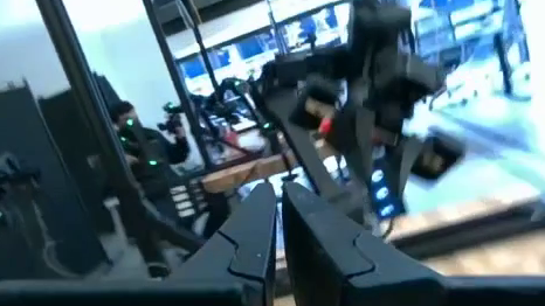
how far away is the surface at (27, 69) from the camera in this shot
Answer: Maybe 3305 millimeters.
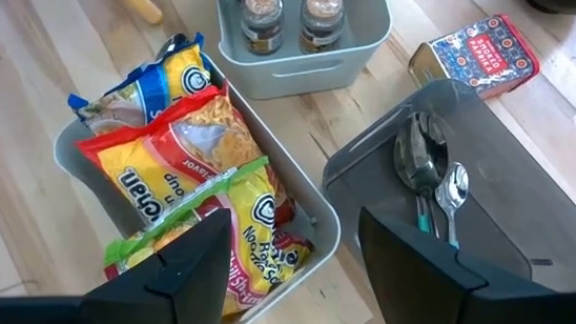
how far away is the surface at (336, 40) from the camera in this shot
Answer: Maybe 332 millimeters.
